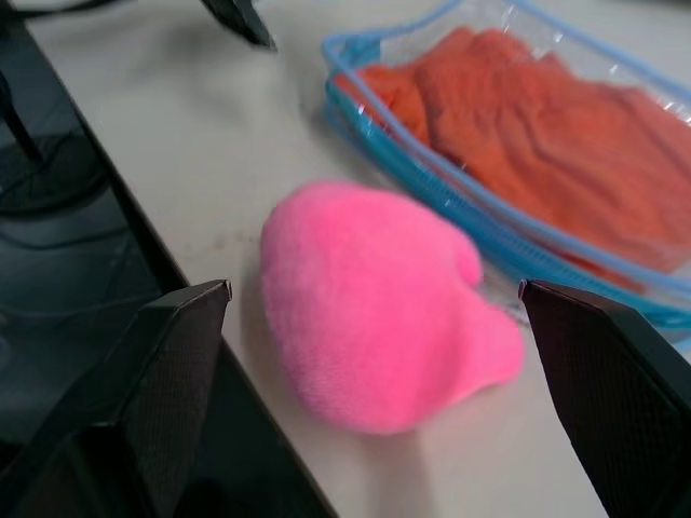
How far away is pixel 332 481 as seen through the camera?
0.133m

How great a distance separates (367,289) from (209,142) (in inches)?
6.58

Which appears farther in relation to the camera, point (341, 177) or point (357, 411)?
point (341, 177)

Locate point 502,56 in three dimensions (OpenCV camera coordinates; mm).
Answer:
(110, -137, 287)

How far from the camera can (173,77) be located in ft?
0.982

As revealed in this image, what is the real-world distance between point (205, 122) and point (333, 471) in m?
0.216

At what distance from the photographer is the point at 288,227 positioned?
0.152 m

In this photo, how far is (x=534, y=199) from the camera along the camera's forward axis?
21.0 centimetres

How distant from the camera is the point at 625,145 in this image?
23.6 centimetres

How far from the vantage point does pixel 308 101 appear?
0.922 feet

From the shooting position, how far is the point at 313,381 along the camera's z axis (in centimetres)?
12.9

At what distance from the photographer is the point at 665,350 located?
0.209 ft

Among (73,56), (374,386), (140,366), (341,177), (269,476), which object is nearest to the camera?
(140,366)

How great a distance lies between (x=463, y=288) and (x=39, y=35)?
1.259 feet

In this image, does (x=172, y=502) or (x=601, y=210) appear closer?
(x=172, y=502)

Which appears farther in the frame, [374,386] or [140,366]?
[374,386]

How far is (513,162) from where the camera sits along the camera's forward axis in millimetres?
224

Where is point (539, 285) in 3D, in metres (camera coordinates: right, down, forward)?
(0.045, 0.006, 0.095)

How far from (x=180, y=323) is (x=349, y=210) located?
8.6 centimetres

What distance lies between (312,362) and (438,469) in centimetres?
5.4

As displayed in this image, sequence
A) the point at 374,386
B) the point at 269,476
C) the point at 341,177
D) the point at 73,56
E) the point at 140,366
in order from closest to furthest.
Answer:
the point at 140,366, the point at 374,386, the point at 269,476, the point at 341,177, the point at 73,56

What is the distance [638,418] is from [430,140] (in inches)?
7.67

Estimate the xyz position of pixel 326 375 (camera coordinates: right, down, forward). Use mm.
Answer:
(-4, 35, 127)
